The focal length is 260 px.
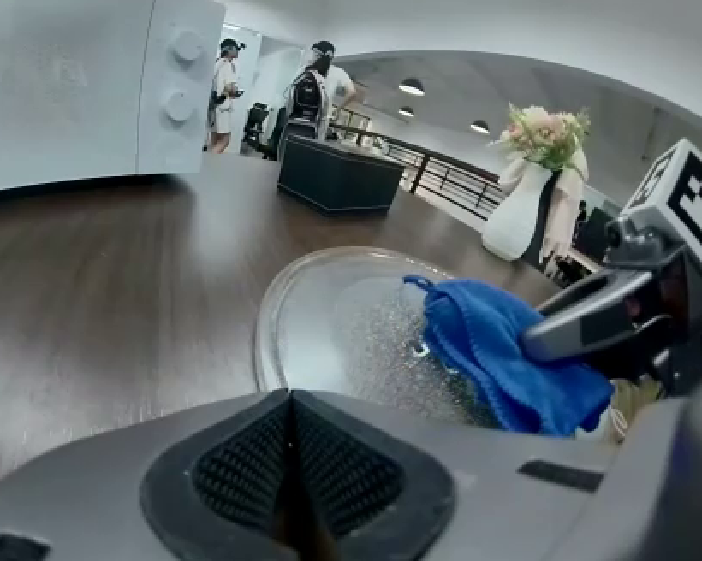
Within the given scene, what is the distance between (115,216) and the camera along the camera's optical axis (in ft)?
0.611

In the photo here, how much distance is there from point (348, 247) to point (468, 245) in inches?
12.89

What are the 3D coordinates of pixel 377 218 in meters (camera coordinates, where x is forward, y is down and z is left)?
(0.457, -0.110, -0.049)

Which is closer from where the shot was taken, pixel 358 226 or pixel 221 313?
pixel 221 313

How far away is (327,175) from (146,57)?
281mm

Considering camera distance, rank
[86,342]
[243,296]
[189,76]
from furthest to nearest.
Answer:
[189,76] → [243,296] → [86,342]

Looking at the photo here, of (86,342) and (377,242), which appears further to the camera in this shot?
(377,242)

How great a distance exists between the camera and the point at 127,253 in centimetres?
15.5

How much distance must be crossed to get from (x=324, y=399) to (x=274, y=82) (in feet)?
19.047

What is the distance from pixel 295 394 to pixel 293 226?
0.237 metres

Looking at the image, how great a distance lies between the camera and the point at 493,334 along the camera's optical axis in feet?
0.560

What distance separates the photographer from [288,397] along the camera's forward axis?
0.100 meters

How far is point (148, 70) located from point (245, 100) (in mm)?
5199

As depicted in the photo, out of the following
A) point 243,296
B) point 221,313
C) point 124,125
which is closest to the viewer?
point 221,313

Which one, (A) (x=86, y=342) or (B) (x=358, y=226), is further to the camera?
(B) (x=358, y=226)

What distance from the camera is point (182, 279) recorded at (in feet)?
0.525

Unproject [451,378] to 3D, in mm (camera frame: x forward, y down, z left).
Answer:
(174, 67, -70)

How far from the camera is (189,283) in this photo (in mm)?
160

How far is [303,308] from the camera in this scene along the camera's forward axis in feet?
0.583

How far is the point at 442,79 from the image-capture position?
11.656ft

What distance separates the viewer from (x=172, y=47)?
0.182 m

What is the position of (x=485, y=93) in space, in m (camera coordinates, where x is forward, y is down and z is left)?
(3.357, -2.772, -2.205)

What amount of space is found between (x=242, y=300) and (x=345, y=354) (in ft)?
0.261
